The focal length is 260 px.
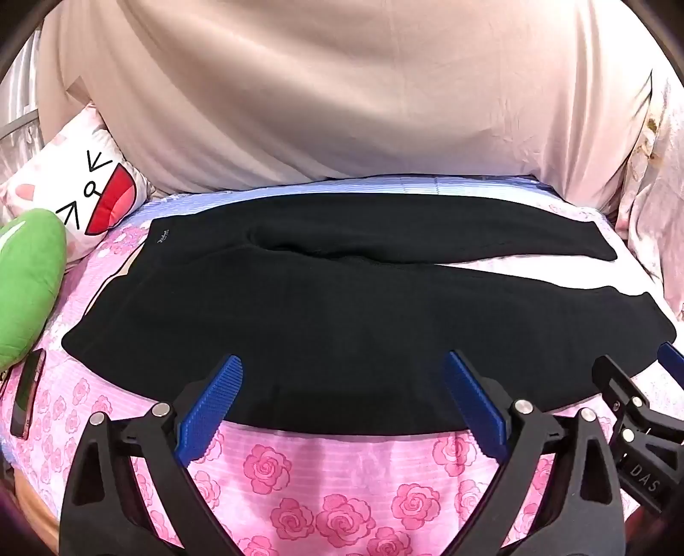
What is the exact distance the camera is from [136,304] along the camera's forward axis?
258 millimetres

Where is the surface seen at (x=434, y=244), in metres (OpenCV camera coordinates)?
(0.117, -0.043, 0.309)

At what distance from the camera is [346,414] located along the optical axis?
178 millimetres

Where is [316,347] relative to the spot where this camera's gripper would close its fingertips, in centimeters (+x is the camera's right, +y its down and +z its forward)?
(-2.0, 2.4, 9.0)

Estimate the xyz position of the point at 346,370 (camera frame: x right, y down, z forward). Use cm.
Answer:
(0.5, 7.4, 20.4)

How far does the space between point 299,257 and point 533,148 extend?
0.51 m

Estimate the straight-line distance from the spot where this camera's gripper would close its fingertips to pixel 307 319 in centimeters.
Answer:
11.5

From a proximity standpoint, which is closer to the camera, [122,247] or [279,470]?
[279,470]

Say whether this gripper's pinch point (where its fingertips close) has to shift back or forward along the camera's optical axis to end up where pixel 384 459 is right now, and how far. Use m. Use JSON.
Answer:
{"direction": "forward", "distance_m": 0.023}

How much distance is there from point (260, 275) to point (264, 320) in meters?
0.06

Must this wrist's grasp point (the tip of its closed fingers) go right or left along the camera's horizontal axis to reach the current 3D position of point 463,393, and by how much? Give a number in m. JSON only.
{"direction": "right", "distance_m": 0.051}

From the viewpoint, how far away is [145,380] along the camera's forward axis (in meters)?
0.19

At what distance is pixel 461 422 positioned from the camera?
0.536 ft

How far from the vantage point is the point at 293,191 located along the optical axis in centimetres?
51.4

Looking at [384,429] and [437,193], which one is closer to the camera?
[384,429]

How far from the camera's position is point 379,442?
165 millimetres

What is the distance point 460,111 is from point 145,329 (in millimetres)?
548

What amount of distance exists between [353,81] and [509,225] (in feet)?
1.06

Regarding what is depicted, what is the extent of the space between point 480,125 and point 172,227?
584mm

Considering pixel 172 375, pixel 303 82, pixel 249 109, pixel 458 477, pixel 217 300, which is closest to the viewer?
pixel 458 477

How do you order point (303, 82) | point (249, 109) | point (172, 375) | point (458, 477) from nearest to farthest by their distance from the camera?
1. point (458, 477)
2. point (172, 375)
3. point (303, 82)
4. point (249, 109)

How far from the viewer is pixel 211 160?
1.541ft

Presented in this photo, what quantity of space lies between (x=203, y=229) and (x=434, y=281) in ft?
1.13

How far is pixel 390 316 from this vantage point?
24.0cm

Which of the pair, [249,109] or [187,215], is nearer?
[249,109]

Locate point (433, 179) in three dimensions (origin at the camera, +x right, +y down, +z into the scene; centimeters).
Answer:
(19.6, -20.8, 50.1)

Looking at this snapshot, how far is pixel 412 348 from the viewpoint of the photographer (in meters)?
0.21
